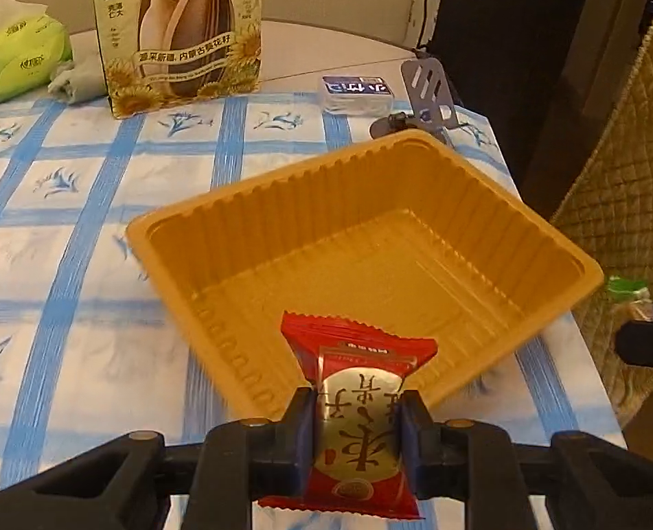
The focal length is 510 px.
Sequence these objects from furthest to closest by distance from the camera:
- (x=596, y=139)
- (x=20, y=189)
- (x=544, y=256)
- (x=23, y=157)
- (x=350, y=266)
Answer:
1. (x=596, y=139)
2. (x=23, y=157)
3. (x=20, y=189)
4. (x=350, y=266)
5. (x=544, y=256)

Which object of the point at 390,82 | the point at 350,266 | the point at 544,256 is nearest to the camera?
the point at 544,256

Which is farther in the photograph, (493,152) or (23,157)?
(493,152)

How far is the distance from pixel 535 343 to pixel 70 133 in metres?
0.539

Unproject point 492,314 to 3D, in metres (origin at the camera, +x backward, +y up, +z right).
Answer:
(-0.393, -0.039, 0.132)

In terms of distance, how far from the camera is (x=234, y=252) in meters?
0.388

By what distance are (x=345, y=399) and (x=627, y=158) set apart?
0.836 meters

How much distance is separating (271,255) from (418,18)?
88.9 cm

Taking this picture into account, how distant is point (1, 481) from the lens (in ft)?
0.833

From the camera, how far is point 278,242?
1.339ft

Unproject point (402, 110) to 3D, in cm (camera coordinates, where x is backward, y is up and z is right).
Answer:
(-62.7, 19.7, 9.5)

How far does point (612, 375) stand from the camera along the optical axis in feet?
2.477

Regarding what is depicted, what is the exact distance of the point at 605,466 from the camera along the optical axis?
0.079m

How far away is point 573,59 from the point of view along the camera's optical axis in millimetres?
2512

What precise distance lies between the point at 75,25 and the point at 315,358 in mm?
1394

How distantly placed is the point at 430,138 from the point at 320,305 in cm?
18.6

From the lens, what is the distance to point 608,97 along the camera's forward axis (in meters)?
2.523

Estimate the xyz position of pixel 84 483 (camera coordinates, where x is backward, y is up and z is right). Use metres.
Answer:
(-0.080, -0.039, -0.045)

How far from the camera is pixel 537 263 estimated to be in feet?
1.242

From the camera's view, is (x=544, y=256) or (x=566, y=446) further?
(x=544, y=256)

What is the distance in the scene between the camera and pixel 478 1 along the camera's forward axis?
856 mm

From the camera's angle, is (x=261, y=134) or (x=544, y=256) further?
(x=261, y=134)

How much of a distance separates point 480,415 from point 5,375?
33.6 cm
